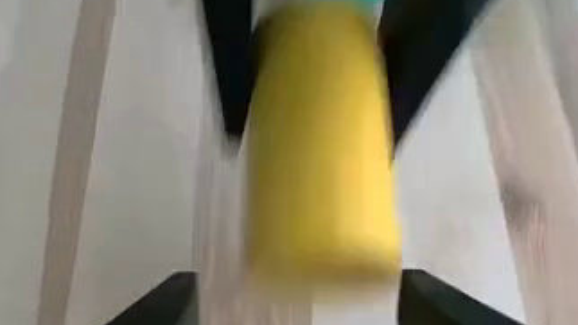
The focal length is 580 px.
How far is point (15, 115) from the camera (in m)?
0.24
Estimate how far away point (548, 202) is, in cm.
25.8
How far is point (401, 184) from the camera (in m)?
0.25
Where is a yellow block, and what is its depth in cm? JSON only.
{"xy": [324, 232], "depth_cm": 10.1}
